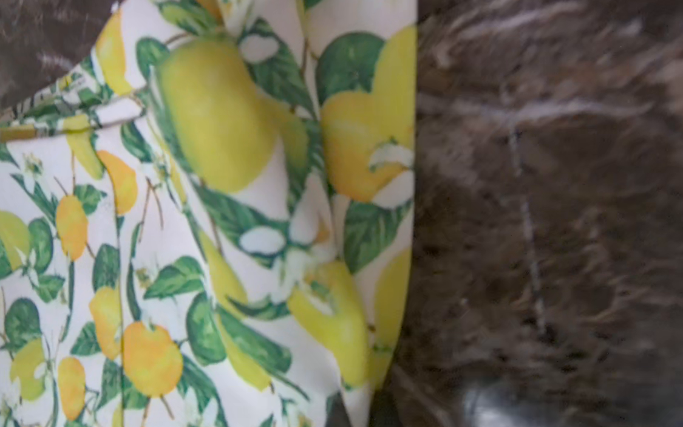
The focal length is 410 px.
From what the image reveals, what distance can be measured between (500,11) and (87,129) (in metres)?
0.131

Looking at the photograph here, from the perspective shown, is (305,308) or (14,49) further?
(14,49)

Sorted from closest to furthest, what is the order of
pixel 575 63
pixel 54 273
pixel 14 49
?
pixel 575 63, pixel 54 273, pixel 14 49

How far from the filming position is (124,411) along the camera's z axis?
0.474 feet

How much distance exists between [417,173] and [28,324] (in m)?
0.171

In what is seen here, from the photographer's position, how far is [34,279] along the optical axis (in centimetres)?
17.2

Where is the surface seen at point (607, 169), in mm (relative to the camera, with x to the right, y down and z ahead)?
(60, -9, 88)

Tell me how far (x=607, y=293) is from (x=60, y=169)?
6.87 inches

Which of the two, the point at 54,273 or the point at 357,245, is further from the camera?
the point at 54,273

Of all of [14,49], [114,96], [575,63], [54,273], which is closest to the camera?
[575,63]

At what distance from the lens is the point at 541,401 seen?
0.102 meters

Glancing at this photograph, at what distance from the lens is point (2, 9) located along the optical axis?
0.199 meters

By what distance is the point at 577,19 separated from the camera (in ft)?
0.284

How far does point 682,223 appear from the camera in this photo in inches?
3.27

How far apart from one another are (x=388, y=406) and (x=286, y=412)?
0.033 metres

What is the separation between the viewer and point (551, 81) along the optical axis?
0.299 feet

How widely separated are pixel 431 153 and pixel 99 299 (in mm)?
124

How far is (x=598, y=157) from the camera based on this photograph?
0.291ft

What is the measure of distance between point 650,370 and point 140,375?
14.5cm

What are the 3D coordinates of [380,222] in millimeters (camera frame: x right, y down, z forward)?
(10, 2, 96)

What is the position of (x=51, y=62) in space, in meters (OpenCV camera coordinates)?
(-0.128, -0.063, 0.185)

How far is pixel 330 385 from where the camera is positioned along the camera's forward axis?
9.3cm
